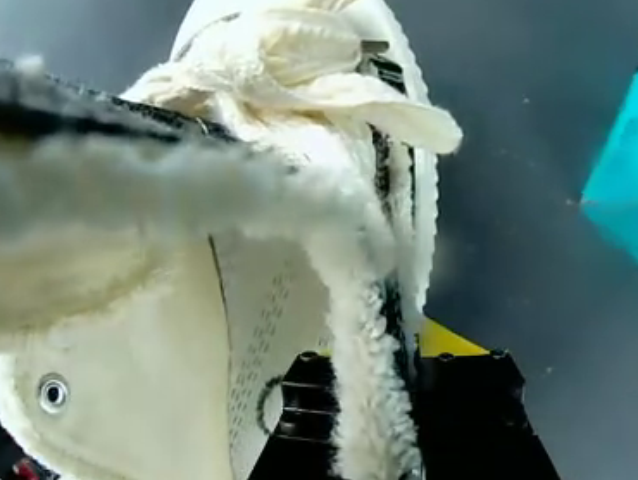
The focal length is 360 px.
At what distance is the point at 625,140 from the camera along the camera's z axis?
16.7cm

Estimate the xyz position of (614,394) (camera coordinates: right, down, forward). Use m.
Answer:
(0.231, 0.143, 0.210)

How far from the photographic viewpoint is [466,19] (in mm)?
195

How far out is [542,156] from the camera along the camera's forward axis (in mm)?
199

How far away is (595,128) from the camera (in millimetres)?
190

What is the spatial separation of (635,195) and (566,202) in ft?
0.20

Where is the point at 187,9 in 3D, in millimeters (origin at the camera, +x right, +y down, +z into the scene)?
(-109, -162, 220)

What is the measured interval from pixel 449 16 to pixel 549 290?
7.87 inches

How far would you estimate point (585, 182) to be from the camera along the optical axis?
0.20 metres

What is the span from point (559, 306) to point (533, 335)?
2.7cm

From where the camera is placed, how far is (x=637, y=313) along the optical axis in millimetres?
200

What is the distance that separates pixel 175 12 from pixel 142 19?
3.2 cm

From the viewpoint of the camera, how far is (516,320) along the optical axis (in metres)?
0.21

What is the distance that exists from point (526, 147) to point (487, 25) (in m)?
0.09

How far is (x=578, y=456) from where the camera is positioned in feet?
0.72

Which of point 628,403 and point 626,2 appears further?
point 628,403

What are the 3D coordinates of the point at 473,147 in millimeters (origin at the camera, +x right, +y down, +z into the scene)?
(94, -57, 205)

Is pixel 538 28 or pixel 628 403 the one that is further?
pixel 628 403

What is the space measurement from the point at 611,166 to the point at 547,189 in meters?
0.05

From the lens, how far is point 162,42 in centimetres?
22.5
